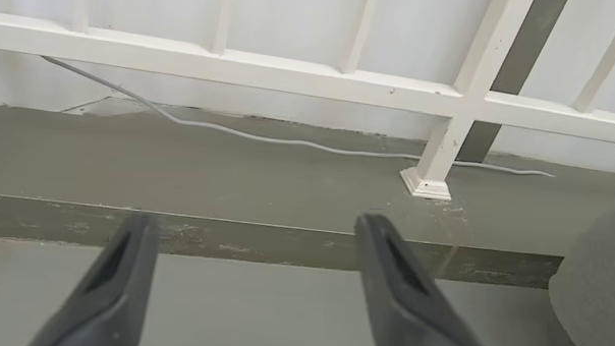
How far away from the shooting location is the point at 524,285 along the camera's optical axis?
2.757ft

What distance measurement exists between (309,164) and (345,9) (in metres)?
0.285

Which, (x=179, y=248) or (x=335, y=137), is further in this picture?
(x=335, y=137)

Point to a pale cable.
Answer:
[303,142]

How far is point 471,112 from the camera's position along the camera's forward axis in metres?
0.802

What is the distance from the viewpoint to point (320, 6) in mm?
907

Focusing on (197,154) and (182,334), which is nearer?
(182,334)

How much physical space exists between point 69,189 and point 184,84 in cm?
36.0

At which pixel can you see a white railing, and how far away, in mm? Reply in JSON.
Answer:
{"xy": [249, 66], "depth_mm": 695}

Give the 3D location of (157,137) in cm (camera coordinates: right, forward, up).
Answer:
(-25.0, 81.1, 6.0)

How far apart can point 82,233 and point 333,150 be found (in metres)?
0.457

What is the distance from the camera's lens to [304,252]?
0.729 m

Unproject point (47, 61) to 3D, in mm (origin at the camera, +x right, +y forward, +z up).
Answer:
(-427, 777, 186)

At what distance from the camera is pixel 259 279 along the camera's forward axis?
27.43 inches

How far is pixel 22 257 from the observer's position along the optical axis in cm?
61.1

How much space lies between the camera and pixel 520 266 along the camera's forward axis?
0.817 m

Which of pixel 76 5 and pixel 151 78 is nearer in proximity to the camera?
pixel 76 5

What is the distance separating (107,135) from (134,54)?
0.589ft

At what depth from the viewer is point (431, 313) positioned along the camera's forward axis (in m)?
0.076
